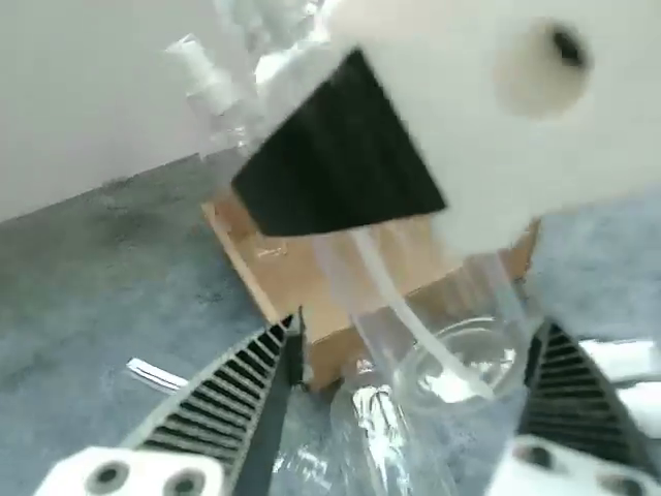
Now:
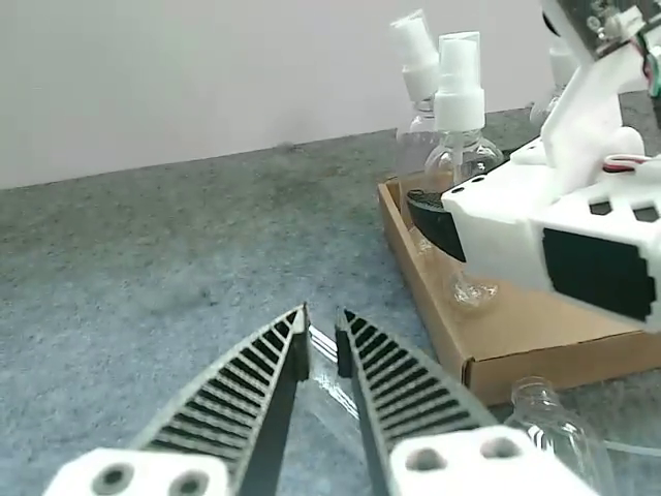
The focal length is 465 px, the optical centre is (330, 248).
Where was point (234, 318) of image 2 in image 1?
[77, 376]
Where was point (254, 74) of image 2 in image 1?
[56, 117]
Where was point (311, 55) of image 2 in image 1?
[113, 88]
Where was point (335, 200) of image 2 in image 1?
[170, 228]
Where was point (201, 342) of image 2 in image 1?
[45, 410]
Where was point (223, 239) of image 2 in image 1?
[55, 295]
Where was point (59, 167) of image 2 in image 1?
out of view
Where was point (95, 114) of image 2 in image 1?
out of view
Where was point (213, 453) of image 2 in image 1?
on the gripper
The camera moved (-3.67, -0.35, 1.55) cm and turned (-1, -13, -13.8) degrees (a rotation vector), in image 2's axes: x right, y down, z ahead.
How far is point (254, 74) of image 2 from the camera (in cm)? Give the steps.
In image 1: (56, 117)
Lens distortion: small
With the camera's turn undone = (56, 117) rotated by (1, 13, 13.8) degrees = (217, 76)
Parallax in x = 217 - 254 = -37 px
Pixels from centre = 217 - 330 = -113 px
Depth = (focal length · move right - pixels from centre · move ahead) / parallax = (465 · (-3.67) - (-113) · 1.55) / (-37) = (-1706.55 - (-175.15)) / (-37) = -1531.4 / (-37) = 41.4 cm
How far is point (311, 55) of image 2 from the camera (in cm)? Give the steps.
In image 1: (113, 88)
Lens distortion: small
With the camera's turn undone = (113, 88) rotated by (1, 13, 13.8) degrees = (271, 57)
Parallax in x = 271 - 311 = -40 px
Pixels from centre = 271 - 330 = -59 px
Depth = (focal length · move right - pixels from centre · move ahead) / parallax = (465 · (-3.67) - (-59) · 1.55) / (-40) = (-1706.55 - (-91.45)) / (-40) = -1615.1 / (-40) = 40.4 cm
